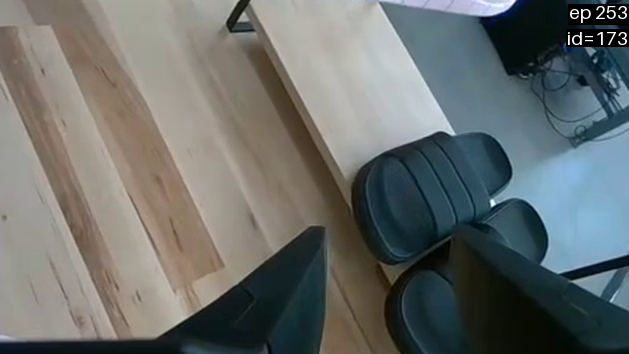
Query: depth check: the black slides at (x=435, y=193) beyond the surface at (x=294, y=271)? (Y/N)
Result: Y
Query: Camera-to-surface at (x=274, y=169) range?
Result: From where the picture was taken, the surface at (x=274, y=169) is about 43.2 centimetres away.
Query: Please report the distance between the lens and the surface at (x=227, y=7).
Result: The surface at (x=227, y=7) sits 48.7 centimetres from the camera.
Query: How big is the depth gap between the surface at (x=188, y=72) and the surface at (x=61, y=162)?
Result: Relative to the surface at (x=61, y=162), the surface at (x=188, y=72) is further back by 9.0 centimetres.
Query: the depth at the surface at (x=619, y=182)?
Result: The surface at (x=619, y=182) appears at a camera distance of 302.4 centimetres.
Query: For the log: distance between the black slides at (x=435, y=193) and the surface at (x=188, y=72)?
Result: Taking depth into account, the black slides at (x=435, y=193) and the surface at (x=188, y=72) are 24.9 centimetres apart.
